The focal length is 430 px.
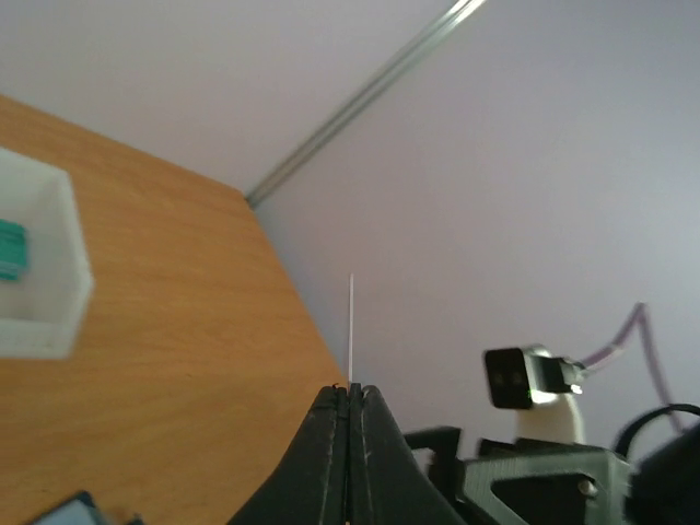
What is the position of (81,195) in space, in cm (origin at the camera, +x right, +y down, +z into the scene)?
(-33.7, -8.1, 53.9)

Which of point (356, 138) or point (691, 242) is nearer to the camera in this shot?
point (691, 242)

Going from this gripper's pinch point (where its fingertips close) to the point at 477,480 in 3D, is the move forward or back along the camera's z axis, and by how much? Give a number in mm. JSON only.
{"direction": "forward", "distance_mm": 102}

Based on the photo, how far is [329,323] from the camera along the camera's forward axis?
2.796 feet

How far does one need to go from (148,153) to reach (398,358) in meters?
0.572

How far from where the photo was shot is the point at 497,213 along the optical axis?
748 mm

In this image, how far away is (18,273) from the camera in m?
0.393

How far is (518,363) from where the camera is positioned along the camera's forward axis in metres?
0.279

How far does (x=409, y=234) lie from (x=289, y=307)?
0.264m

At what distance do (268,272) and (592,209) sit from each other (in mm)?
569

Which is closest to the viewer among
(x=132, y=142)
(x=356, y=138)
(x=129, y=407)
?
(x=129, y=407)

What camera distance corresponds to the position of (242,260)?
764 millimetres

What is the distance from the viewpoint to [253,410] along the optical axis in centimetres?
54.0

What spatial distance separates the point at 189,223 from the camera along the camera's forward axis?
0.703m

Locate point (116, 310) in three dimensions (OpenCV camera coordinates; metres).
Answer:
(-0.253, 0.056, 0.469)

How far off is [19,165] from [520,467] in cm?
46.5

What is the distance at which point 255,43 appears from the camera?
65.6cm

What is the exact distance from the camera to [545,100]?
2.417ft

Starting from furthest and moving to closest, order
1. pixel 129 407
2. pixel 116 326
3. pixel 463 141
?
pixel 463 141, pixel 116 326, pixel 129 407

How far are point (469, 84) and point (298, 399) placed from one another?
637mm

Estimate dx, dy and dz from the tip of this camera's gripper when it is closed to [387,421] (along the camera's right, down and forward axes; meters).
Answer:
(0.007, -0.005, -0.020)

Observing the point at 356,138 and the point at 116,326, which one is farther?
the point at 356,138

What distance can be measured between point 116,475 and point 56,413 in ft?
0.234

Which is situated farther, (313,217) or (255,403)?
(313,217)

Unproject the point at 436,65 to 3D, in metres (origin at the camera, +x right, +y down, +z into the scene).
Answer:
(0.177, -0.379, 0.832)

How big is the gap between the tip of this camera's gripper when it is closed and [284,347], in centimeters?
61.6

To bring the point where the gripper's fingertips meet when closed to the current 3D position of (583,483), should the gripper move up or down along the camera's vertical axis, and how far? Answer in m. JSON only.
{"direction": "down", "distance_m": 0.076}
